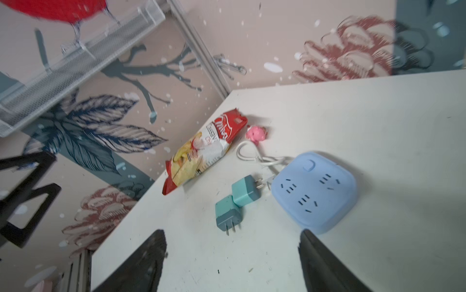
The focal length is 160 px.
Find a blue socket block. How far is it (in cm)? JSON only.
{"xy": [315, 192], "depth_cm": 23.1}
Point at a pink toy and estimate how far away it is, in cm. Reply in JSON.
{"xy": [256, 132], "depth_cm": 38.5}
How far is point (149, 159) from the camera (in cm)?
61.0
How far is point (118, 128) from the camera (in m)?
0.535
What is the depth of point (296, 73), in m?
0.483
